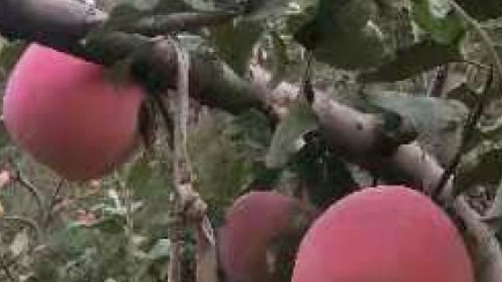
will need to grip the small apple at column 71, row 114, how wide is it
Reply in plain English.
My estimate is 2.6 inches.

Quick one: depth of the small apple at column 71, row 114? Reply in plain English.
The depth is 36.6 inches.

